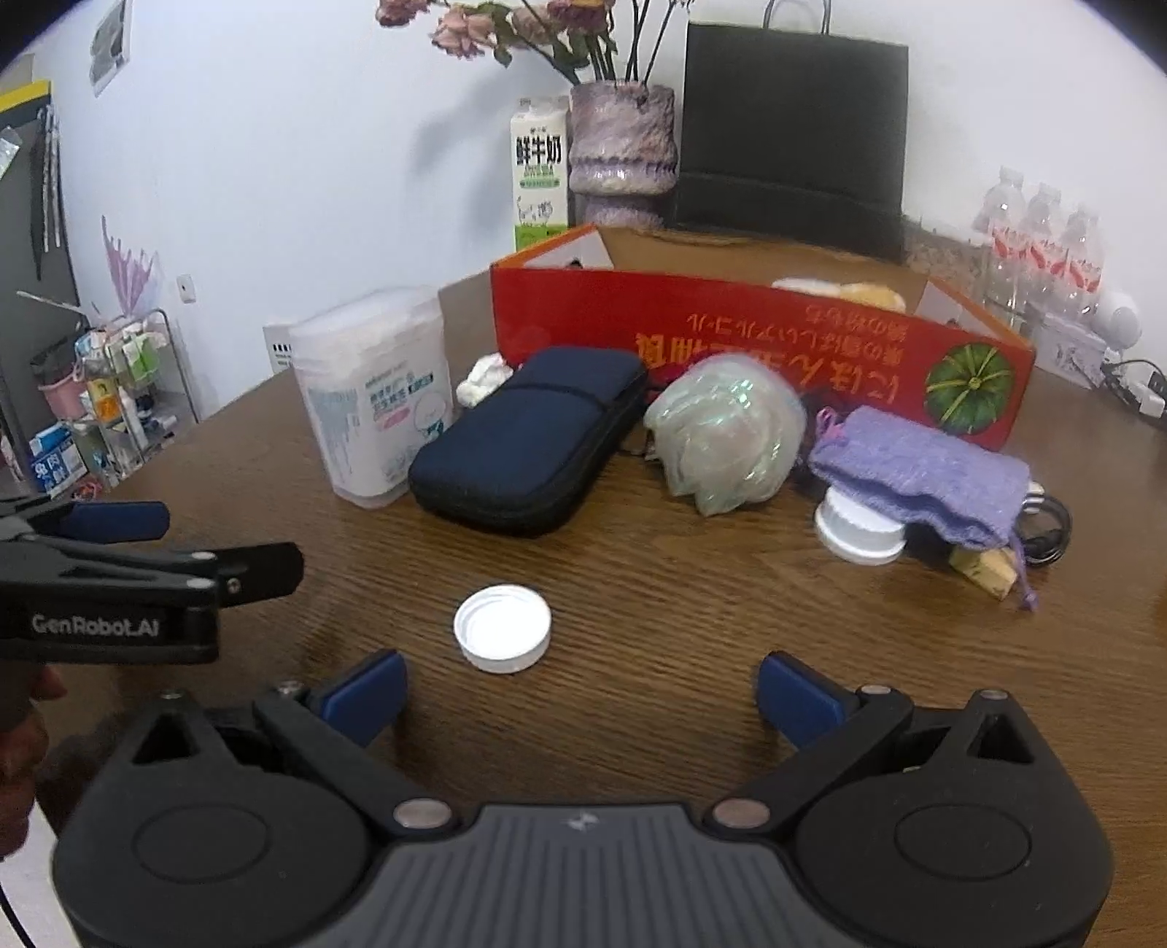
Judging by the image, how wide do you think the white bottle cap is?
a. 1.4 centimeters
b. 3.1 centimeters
b
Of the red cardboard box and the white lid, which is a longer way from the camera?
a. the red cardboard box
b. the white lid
a
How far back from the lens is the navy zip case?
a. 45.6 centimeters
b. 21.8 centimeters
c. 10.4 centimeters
b
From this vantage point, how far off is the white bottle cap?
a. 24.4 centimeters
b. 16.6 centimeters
b
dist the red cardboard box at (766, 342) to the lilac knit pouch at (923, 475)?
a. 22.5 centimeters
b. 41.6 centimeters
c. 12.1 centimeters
c
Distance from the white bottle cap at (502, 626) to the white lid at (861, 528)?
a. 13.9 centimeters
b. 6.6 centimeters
a
